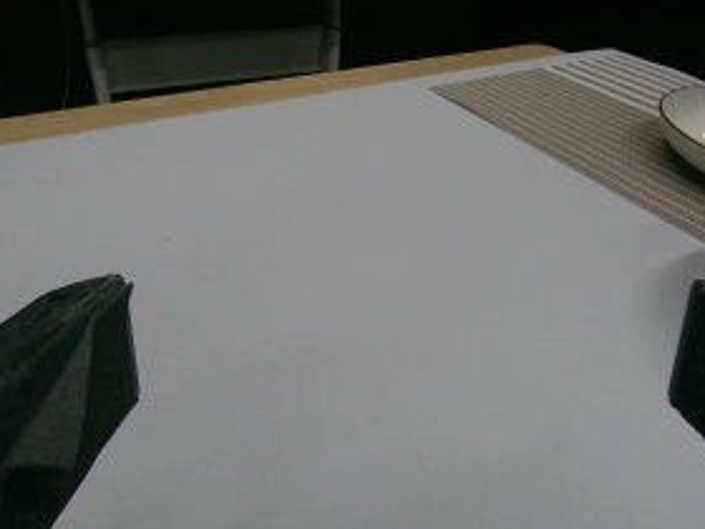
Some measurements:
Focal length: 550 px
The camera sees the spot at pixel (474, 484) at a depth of 189mm.
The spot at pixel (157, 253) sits 281mm from the camera.
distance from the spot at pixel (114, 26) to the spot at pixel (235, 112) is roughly 1309mm
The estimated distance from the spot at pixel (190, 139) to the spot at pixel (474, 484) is 304mm.
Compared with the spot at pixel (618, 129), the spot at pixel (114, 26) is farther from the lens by 1039mm.
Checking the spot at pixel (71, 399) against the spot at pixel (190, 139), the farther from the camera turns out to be the spot at pixel (190, 139).
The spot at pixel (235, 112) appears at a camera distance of 433mm.
